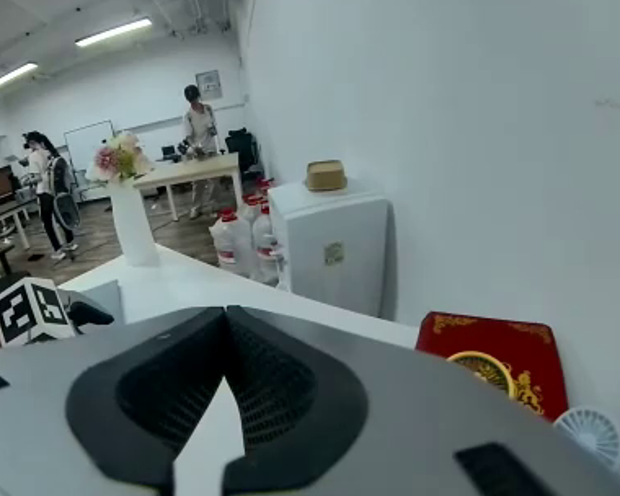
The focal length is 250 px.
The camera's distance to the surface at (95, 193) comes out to 13 feet.
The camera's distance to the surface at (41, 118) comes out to 9 feet.
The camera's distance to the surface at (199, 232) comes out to 9 feet.
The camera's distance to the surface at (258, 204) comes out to 6 feet.
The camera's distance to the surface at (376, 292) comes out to 3 feet.
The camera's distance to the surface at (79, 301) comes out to 1 foot.
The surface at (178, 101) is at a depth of 13 feet.
